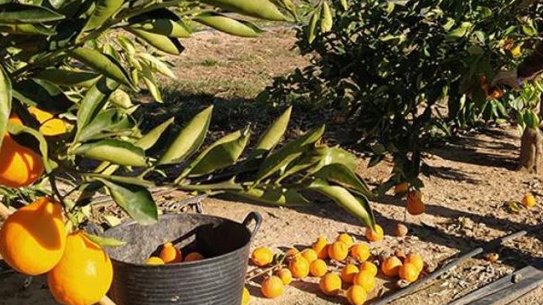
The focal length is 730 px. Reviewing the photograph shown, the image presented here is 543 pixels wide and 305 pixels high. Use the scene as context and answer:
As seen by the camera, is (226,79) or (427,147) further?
(226,79)

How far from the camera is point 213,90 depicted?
7.22m

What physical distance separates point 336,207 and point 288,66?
4600 mm

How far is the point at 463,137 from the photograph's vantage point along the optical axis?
5659 mm

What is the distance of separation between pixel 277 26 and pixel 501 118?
339 inches

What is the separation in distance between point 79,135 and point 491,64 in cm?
281

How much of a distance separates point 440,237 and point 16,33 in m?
3.29

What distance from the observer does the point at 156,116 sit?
598 cm

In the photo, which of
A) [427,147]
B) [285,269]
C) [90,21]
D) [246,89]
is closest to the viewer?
[90,21]

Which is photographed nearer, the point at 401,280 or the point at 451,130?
the point at 401,280

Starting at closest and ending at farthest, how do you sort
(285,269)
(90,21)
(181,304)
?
(90,21) → (181,304) → (285,269)

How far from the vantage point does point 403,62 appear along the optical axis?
12.1ft

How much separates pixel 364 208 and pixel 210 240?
2.11 metres

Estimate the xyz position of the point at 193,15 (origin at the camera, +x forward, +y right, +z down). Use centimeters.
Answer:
(84, -9, -16)

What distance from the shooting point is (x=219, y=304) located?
2660mm

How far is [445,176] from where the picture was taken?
15.6ft

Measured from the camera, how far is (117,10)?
756mm

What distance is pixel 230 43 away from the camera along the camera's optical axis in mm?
10866

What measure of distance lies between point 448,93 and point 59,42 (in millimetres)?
2955

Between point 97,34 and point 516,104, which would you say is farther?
point 516,104

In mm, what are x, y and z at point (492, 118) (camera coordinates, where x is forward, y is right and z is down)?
(4087, 1220, -188)

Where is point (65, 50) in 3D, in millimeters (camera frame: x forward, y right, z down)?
(787, -226, -111)

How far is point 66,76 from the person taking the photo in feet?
2.81
